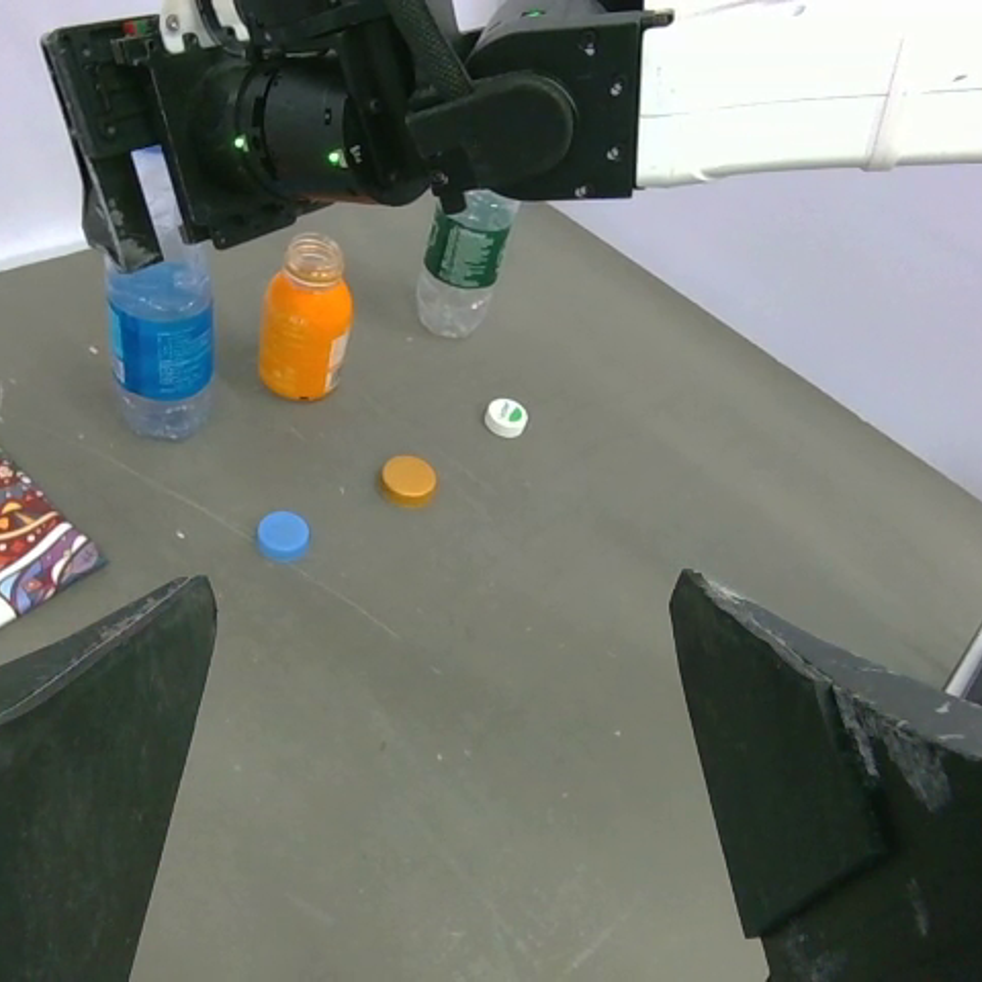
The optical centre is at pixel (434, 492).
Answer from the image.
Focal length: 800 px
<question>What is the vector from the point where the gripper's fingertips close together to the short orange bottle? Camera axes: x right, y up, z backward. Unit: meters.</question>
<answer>[-0.087, 0.149, -0.396]</answer>
